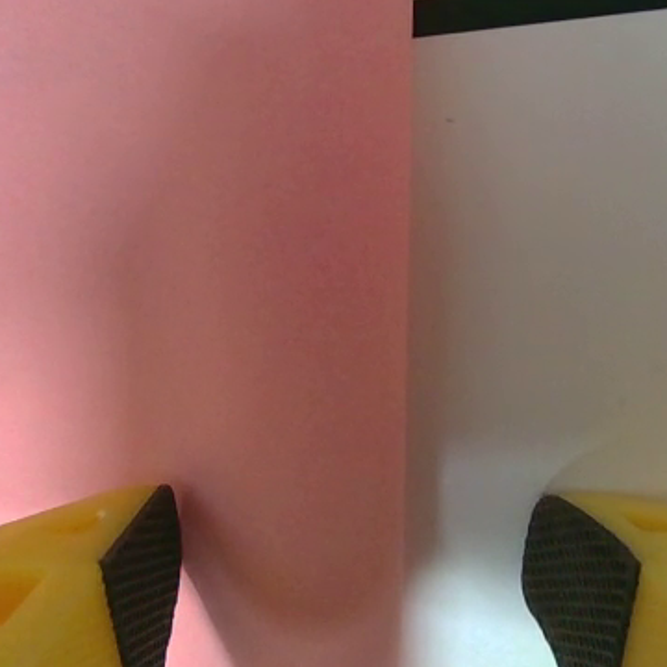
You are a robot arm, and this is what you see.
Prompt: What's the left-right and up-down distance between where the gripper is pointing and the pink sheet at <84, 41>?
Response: 1.3 inches left, 2.2 inches up

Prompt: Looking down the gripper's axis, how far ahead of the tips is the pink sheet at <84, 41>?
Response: 0.7 inches

